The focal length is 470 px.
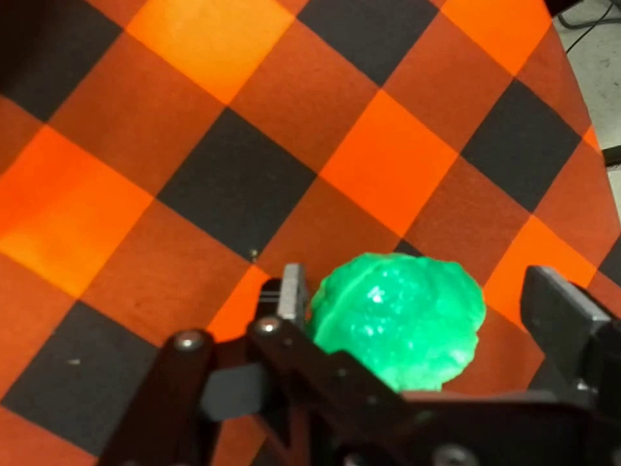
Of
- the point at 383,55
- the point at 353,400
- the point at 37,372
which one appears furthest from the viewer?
the point at 383,55

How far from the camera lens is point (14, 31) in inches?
6.13

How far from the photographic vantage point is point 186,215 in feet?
0.544

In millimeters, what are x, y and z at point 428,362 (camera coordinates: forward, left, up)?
(142, -36, -39)

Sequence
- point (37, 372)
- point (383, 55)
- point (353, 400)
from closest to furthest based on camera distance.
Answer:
point (353, 400)
point (37, 372)
point (383, 55)

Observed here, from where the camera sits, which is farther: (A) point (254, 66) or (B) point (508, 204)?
(B) point (508, 204)

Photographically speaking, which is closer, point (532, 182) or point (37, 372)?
point (37, 372)

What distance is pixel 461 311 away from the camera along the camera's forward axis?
14.9 centimetres

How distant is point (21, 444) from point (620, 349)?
0.176 metres

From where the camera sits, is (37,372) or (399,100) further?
(399,100)

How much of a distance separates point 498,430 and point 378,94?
0.129 m

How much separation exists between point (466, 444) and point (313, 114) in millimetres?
129

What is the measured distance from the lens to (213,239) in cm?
16.8

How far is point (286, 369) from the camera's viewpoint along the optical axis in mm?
101

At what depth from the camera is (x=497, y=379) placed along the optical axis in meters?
0.190

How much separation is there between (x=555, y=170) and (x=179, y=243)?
15.4 cm

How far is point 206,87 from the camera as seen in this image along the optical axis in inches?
6.60

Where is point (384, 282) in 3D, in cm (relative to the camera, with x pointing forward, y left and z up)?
(14.6, -2.3, -1.5)

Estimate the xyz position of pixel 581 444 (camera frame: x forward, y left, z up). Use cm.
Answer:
(7.5, -4.4, -3.4)

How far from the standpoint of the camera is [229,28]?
0.169 meters

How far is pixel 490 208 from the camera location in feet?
0.623

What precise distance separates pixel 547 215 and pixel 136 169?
6.37 inches

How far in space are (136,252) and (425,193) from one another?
0.108m
